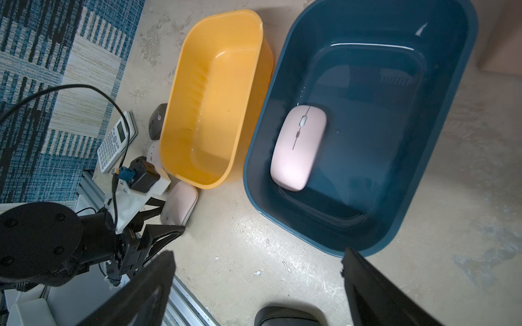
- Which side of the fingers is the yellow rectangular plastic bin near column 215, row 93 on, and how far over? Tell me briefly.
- About 0.085 m left.
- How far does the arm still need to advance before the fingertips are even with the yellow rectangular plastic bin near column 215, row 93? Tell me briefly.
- Around 0.309 m forward.
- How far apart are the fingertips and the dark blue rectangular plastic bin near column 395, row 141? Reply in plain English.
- Around 0.211 m to the dark blue rectangular plastic bin near column 395, row 141.
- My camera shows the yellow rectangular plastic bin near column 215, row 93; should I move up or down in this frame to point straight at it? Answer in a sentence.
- It has to go up to point at the yellow rectangular plastic bin near column 215, row 93.
